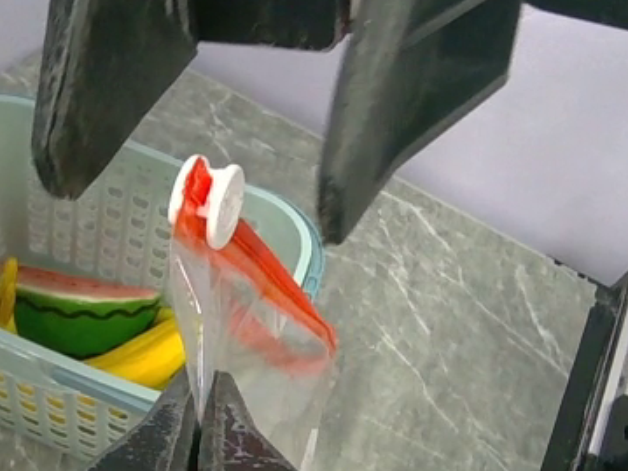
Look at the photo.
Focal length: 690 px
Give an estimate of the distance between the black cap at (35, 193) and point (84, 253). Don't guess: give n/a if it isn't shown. n/a
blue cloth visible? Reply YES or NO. NO
